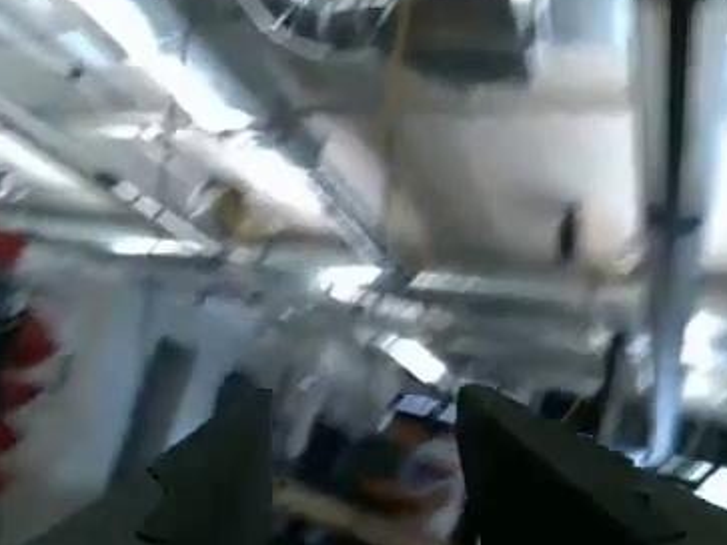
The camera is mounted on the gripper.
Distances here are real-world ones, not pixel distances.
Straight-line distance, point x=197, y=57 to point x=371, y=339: two hundred fifteen centimetres.
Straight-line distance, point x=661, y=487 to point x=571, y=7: one hundred eighty-seven centimetres.
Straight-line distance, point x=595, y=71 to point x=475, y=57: fifty-one centimetres.
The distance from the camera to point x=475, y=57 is one hundred eighty-three centimetres.
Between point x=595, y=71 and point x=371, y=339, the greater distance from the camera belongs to point x=371, y=339.
